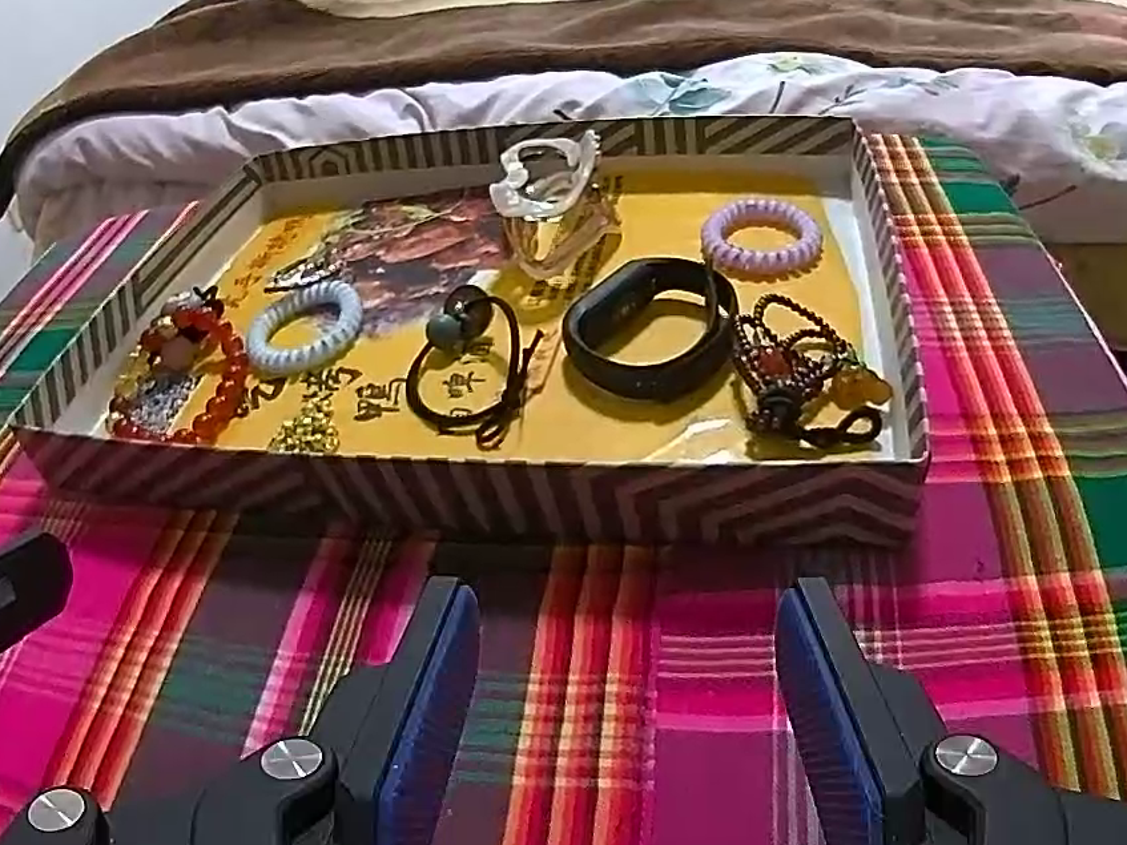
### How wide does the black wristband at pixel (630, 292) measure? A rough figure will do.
0.06 m

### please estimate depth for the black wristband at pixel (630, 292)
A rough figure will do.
0.30 m

